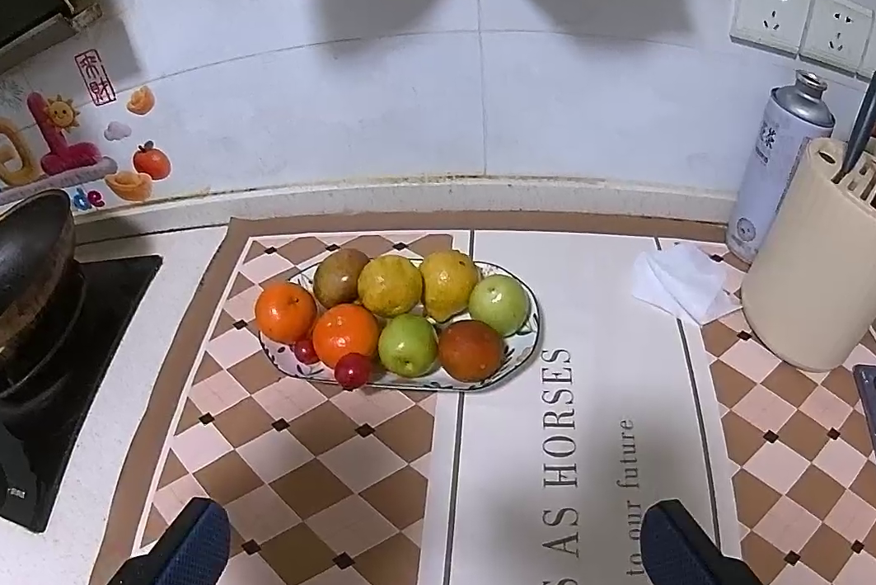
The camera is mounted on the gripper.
1. What width must the gripper clear to close on the brownish fruit at column 470, row 346?
A: 6 centimeters
B: 22 centimeters
C: 11 centimeters
A
2. What is the distance between the camera and the cream utensil holder?
A: 100 centimeters
B: 50 centimeters
C: 36 centimeters
D: 71 centimeters
C
3. Please tell me the depth of the brownish fruit at column 470, row 346 as seen from the camera.
A: 93 centimeters
B: 43 centimeters
B
4. I need the actual distance from the cream utensil holder at column 828, row 269 to the brownish fruit at column 470, row 346, not the on-screen one.
A: 34 centimeters
B: 61 centimeters
C: 19 centimeters
D: 11 centimeters
A
